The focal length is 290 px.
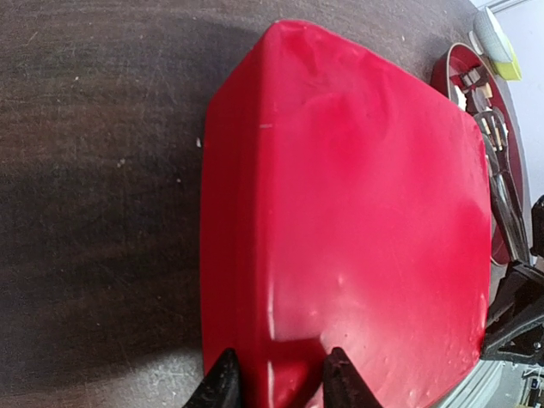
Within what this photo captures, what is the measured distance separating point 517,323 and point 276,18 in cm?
28.2

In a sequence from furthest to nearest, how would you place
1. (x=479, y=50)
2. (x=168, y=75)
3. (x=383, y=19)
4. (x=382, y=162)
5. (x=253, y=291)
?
(x=479, y=50)
(x=383, y=19)
(x=168, y=75)
(x=382, y=162)
(x=253, y=291)

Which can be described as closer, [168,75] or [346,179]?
[346,179]

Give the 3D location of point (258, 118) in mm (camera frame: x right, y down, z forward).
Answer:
(-4, -26, 85)

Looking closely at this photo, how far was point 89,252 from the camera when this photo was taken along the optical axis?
0.357ft

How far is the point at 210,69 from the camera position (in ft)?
0.474

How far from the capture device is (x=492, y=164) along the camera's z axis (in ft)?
0.861

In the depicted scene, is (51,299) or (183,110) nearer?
(51,299)

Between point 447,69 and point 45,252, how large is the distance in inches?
13.76

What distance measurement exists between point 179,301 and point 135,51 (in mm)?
127

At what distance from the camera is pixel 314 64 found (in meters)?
0.094

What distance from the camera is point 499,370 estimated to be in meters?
0.341

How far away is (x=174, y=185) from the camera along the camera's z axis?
13.1cm

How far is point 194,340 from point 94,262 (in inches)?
2.37

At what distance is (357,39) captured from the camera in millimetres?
210

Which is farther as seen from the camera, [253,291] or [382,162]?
[382,162]

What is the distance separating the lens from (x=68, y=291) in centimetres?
10.2

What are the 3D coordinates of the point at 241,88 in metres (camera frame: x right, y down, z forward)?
(-0.011, -0.042, 0.099)

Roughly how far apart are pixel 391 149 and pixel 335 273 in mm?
56

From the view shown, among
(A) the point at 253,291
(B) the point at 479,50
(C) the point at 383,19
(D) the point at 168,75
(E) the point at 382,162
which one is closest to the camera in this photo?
(A) the point at 253,291

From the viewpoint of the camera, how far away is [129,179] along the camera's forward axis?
12.1 centimetres

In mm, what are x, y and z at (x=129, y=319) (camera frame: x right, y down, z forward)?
(-65, 52, 114)

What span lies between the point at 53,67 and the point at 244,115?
105mm
